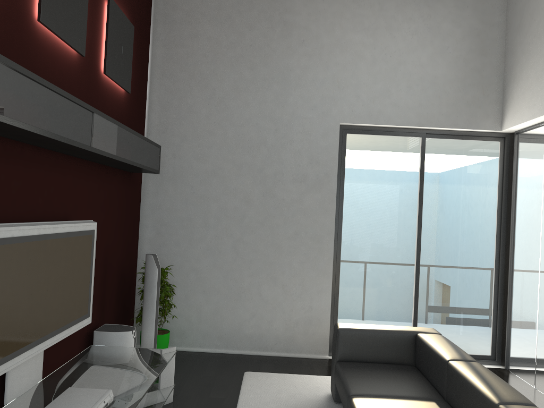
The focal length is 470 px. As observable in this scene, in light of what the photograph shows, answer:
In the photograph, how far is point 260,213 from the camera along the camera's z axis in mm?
5423

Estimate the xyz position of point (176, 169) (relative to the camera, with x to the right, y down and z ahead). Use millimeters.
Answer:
(-1102, -396, 5445)

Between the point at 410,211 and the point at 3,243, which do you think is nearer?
the point at 3,243

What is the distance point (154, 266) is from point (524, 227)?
12.9ft

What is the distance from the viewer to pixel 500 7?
5429mm

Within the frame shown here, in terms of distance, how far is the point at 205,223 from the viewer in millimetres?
5429

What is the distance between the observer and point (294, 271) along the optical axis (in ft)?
17.7

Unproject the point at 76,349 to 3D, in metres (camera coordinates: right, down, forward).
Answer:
(-1.60, 1.19, 3.86)

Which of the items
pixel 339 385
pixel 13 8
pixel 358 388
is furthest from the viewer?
pixel 339 385

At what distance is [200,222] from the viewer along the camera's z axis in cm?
543

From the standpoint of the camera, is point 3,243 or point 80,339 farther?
point 80,339

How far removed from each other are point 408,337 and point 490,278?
201 cm

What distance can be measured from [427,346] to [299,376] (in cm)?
148

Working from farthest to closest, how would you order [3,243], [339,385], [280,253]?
[280,253], [339,385], [3,243]

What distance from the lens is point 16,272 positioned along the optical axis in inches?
101

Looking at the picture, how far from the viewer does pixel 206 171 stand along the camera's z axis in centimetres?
544

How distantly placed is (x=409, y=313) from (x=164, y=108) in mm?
3710

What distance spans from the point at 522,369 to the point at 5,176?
16.9 ft

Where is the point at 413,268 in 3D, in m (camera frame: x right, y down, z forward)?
(1.65, 0.75, 5.49)

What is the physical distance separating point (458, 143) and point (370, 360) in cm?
286

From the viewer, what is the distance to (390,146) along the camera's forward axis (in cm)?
552

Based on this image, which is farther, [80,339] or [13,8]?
[80,339]

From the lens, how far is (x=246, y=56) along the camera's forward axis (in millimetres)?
5461
